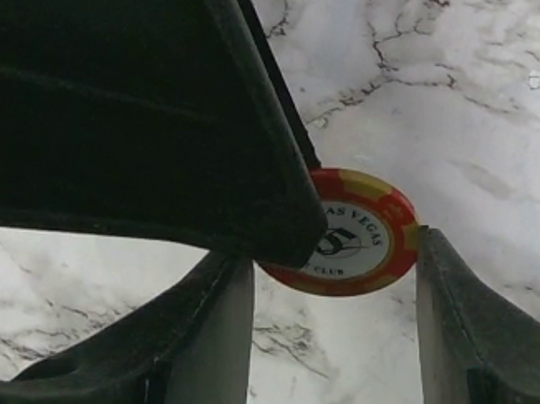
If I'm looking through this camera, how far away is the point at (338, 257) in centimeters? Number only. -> 14.9
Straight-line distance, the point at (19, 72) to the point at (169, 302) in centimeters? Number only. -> 4.0
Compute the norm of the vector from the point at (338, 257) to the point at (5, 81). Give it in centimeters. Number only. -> 8.0
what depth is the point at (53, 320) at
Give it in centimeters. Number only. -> 24.8
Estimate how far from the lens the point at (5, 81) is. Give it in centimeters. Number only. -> 9.7
